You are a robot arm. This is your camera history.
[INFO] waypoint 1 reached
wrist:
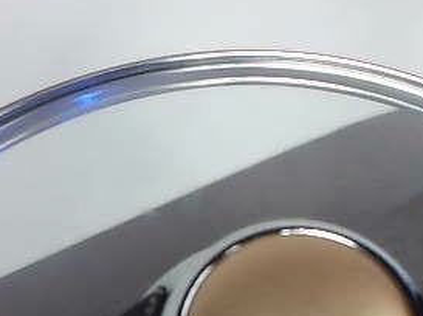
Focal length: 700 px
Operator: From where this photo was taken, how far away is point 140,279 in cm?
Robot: About 83.7 cm
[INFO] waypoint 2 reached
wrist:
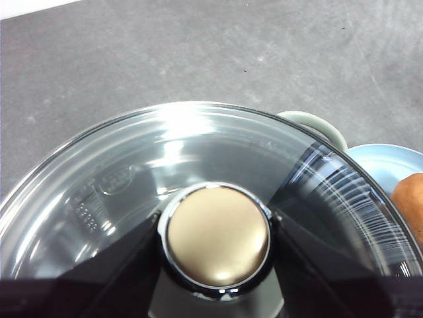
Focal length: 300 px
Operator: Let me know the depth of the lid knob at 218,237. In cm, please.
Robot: About 10.3 cm
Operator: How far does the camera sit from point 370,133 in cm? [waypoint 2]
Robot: About 40.7 cm
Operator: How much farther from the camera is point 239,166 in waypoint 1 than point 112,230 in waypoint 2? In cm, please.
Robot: 76.5 cm
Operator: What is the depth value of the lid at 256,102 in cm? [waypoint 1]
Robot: About 92.1 cm
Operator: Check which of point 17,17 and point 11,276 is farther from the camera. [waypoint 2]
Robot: Point 17,17
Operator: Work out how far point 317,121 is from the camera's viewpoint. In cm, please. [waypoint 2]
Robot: About 24.2 cm
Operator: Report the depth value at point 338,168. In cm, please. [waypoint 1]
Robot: About 91.7 cm
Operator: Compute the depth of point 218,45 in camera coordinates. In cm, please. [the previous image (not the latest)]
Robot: About 86.0 cm
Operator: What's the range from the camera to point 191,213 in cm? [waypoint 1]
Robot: About 91.5 cm
